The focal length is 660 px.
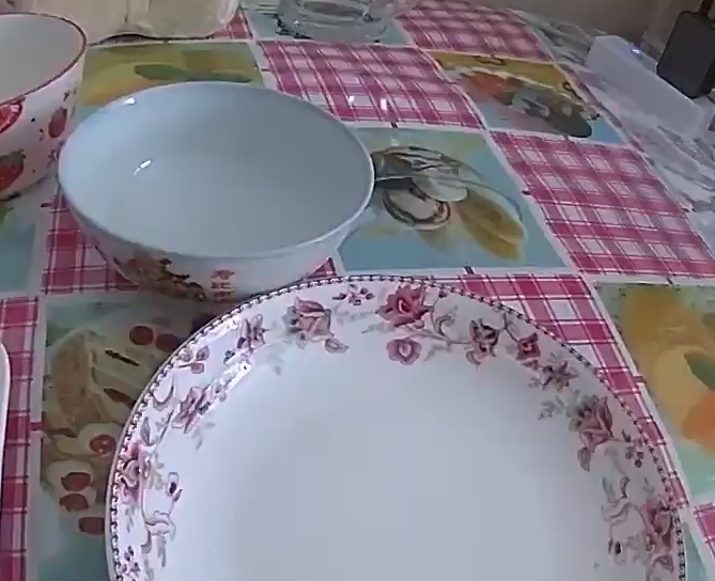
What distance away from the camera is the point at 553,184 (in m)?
0.369

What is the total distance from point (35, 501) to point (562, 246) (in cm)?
26.9

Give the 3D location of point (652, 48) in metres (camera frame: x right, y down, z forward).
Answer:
(0.329, -0.275, 0.640)

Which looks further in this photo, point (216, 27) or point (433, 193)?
point (216, 27)

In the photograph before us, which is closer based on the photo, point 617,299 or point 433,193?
point 617,299

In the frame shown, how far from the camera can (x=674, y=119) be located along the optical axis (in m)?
0.490

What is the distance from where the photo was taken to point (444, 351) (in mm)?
244

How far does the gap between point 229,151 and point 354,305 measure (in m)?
0.089

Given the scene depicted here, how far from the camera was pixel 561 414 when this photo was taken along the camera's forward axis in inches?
9.12

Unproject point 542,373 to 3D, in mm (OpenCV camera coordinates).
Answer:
(69, 28, 237)

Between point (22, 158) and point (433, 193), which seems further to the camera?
point (433, 193)

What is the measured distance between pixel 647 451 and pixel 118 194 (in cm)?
21.5

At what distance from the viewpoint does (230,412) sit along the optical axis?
0.682ft

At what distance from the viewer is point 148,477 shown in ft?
0.571

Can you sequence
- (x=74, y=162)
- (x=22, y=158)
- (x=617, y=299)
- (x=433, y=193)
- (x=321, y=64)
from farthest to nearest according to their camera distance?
(x=321, y=64), (x=433, y=193), (x=617, y=299), (x=22, y=158), (x=74, y=162)

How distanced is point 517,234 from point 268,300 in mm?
157

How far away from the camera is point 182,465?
0.617ft

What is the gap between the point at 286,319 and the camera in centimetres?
22.5

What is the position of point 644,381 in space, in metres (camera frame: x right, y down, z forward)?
(0.130, 0.035, 0.274)

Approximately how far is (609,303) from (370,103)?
0.600 feet

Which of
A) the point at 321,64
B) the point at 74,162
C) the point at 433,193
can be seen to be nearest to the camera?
the point at 74,162

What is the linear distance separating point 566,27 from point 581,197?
12.53 inches

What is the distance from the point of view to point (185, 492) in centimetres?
18.4
